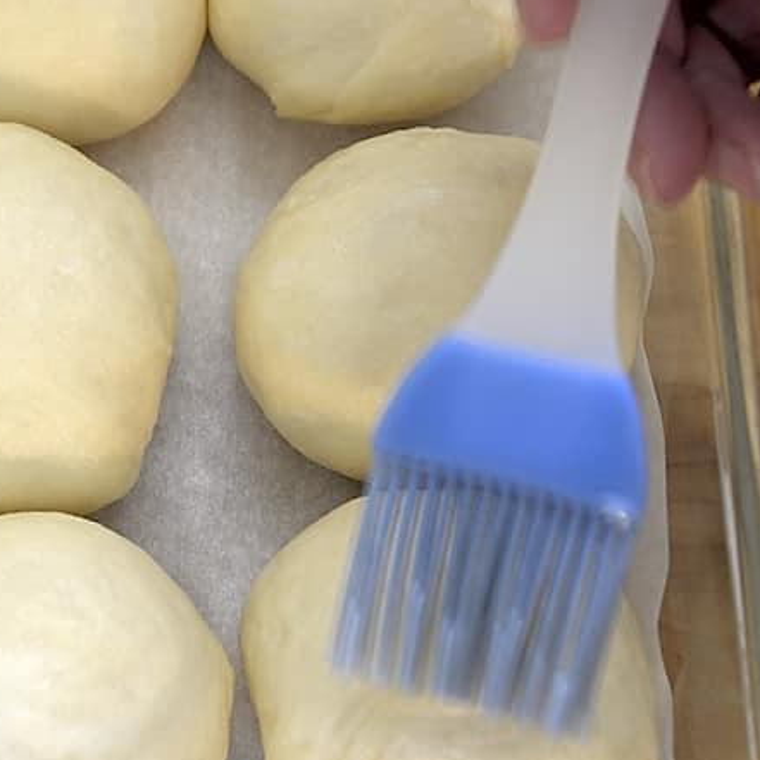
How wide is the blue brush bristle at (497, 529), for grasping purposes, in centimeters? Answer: Approximately 3.7 centimeters.
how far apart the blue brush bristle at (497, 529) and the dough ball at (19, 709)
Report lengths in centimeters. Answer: Approximately 8.1 centimeters.
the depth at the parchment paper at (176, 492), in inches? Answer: Approximately 17.6 inches.
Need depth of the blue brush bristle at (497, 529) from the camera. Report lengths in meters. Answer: Approximately 0.358 meters.
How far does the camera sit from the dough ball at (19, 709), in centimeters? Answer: Approximately 39.2 centimeters.
